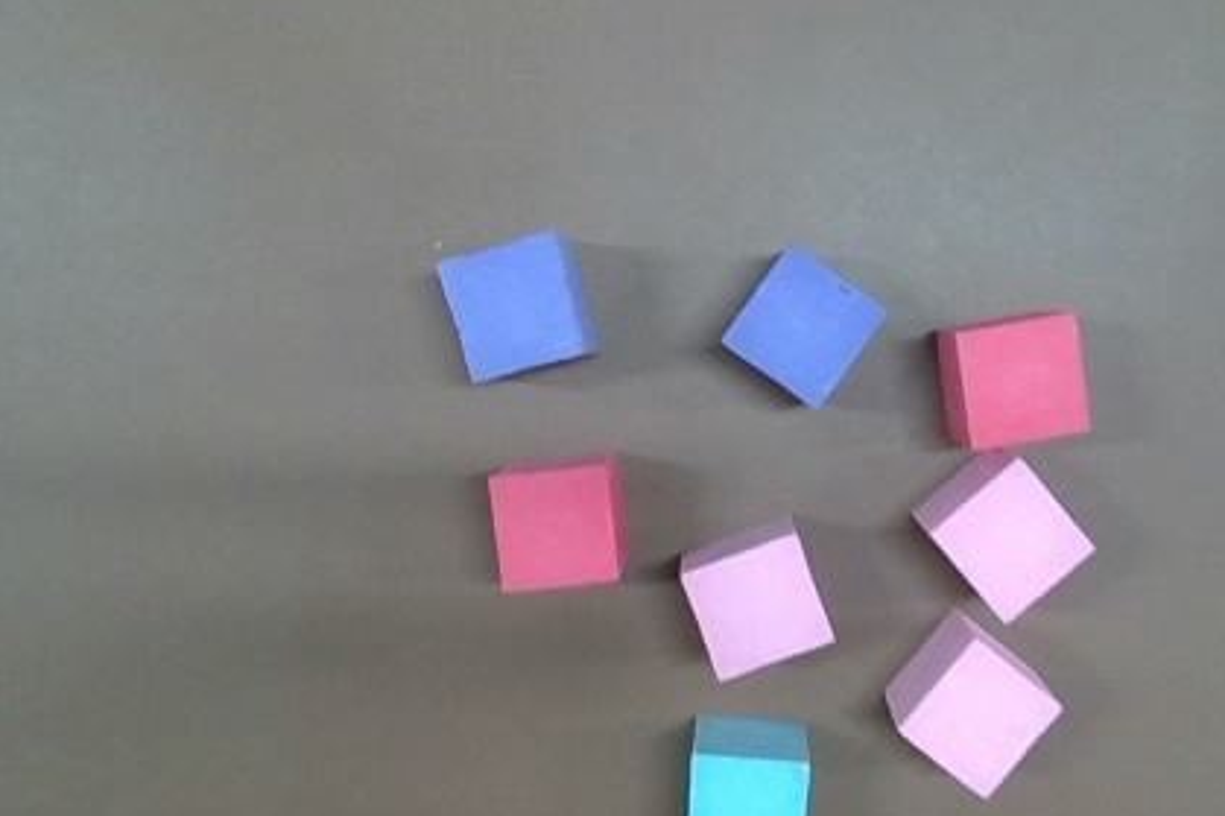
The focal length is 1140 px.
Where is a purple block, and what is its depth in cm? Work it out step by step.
Pixel: (972, 703)
Edge pixels: (912, 657), (1025, 750)
Span in pixels = sqrt((1025 - 912)^2 + (750 - 657)^2) = 146 px
True span: about 7.6 cm
Distance = focal length * true span / span in pixels = 1140 * 7.6 / 146 = 59.3 cm
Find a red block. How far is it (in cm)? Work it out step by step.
Pixel: (556, 513)
Edge pixels: (495, 530), (623, 517)
Span in pixels = sqrt((623 - 495)^2 + (530 - 517)^2) = 129 px
True span: about 6.4 cm
Distance = focal length * true span / span in pixels = 1140 * 6.4 / 129 = 56.6 cm
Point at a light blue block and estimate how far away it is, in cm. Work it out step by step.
Pixel: (752, 764)
Edge pixels: (692, 788), (809, 796)
Span in pixels = sqrt((809 - 692)^2 + (796 - 788)^2) = 117 px
True span: about 6.0 cm
Distance = focal length * true span / span in pixels = 1140 * 6.0 / 117 = 58.5 cm
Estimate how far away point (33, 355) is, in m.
0.607
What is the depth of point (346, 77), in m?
0.591
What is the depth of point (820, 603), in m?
0.567
